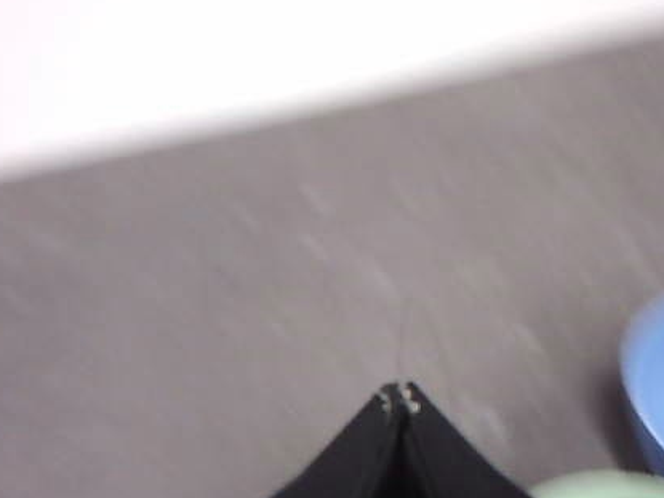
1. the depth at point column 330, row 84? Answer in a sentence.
From where the picture was taken, point column 330, row 84 is about 86.4 cm away.
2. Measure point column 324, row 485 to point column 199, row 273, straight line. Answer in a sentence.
As the crow flies, point column 324, row 485 to point column 199, row 273 is 54.7 cm.
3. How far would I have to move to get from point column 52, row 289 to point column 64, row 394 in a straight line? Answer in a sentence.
The 3D distance between point column 52, row 289 and point column 64, row 394 comes to 13.7 cm.
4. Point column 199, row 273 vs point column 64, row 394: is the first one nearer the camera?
No.
